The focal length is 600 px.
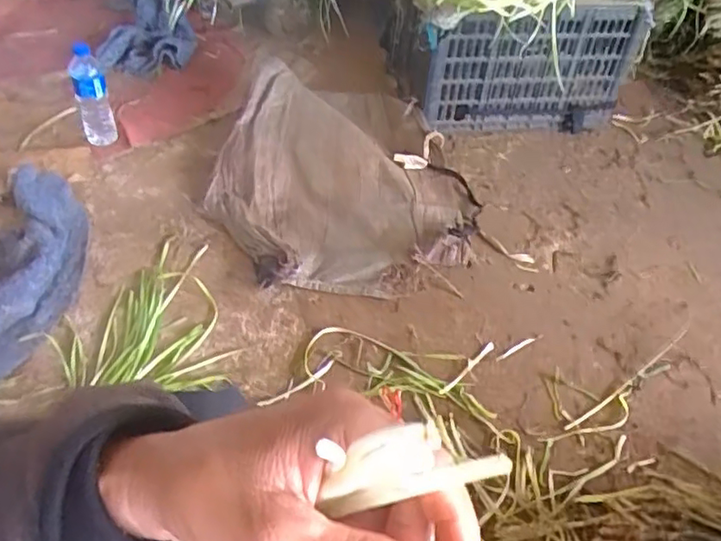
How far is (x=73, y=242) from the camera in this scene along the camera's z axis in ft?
3.545

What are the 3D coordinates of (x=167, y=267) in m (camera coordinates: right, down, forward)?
(-0.332, -0.005, 1.032)

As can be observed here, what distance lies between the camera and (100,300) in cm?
98.6

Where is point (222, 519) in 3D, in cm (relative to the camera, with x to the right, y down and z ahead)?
(-4.5, 8.2, 19.7)

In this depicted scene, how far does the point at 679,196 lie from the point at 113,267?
1.168 metres

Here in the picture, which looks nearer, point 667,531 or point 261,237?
point 667,531

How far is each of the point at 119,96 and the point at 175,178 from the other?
358mm

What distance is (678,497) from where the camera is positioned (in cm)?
68.8

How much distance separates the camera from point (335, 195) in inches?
47.21

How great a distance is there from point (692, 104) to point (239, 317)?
4.370 feet

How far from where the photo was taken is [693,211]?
1.272m

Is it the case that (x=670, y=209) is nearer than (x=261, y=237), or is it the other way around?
(x=261, y=237)

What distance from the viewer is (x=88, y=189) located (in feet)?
3.902

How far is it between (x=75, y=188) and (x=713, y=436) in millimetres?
1204

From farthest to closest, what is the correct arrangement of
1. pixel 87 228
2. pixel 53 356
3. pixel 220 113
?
pixel 220 113, pixel 87 228, pixel 53 356

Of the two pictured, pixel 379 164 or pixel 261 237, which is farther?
pixel 379 164

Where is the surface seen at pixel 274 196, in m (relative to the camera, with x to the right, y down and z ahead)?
(-0.168, -0.145, 1.175)

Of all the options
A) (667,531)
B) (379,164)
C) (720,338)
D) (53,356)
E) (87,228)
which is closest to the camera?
(667,531)

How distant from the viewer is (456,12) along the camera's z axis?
3.797 ft

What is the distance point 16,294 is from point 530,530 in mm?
833

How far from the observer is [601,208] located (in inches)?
49.90

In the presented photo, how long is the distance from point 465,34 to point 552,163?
1.084ft

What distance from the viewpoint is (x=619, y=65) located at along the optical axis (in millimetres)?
1428
